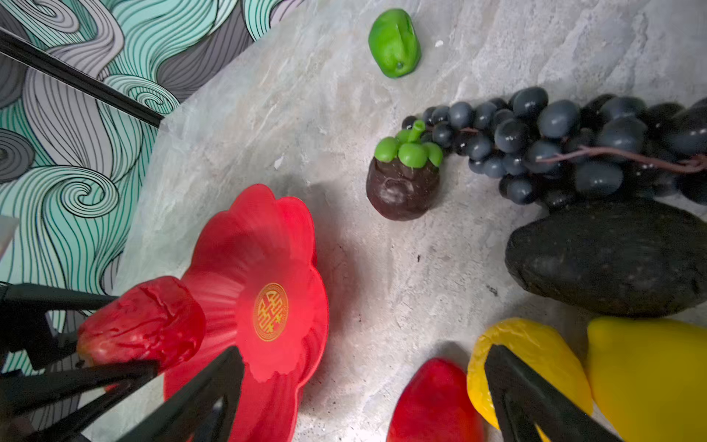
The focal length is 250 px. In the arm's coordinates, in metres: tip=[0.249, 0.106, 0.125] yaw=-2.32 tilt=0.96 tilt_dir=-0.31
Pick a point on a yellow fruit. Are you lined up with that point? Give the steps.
Yellow fruit: pixel (646, 360)
Going straight down, the gripper lands at: (441, 339)
Error right in the picture ≈ 0.097 m
Error up in the picture ≈ -0.001 m
Picture right, in the arm's axes = (cos(yaw), sin(yaw)) = (cos(-2.32), sin(-2.32)) = (-0.681, -0.732)
Picture up, in the arm's axes = (-sin(yaw), cos(yaw)) = (0.732, -0.681)
Move = error right * picture right + error up * picture up = 0.097 * (-0.681, -0.732) + (-0.001) * (0.732, -0.681) = (-0.067, -0.070) m
Goal = tip + move = (0.249, 0.106) + (-0.067, -0.070) = (0.182, 0.036) m
Length of the move = sqrt((-0.067)^2 + (-0.070)^2) = 0.097 m
Lined up (within 0.02 m)? 0.097 >= 0.02, so no
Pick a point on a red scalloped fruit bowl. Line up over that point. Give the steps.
Red scalloped fruit bowl: pixel (251, 278)
Going straight down, the gripper lands at: (441, 339)
Error right in the picture ≈ -0.237 m
Error up in the picture ≈ 0.061 m
Picture right, in the arm's axes = (cos(yaw), sin(yaw)) = (cos(-2.32), sin(-2.32)) = (-0.681, -0.732)
Picture up, in the arm's axes = (-sin(yaw), cos(yaw)) = (0.732, -0.681)
Move = error right * picture right + error up * picture up = -0.237 * (-0.681, -0.732) + 0.061 * (0.732, -0.681) = (0.206, 0.132) m
Goal = tip + move = (0.249, 0.106) + (0.206, 0.132) = (0.455, 0.238) m
Length of the move = sqrt(0.206^2 + 0.132^2) = 0.245 m
Lined up before moving (within 0.02 m)? 0.245 >= 0.02, so no
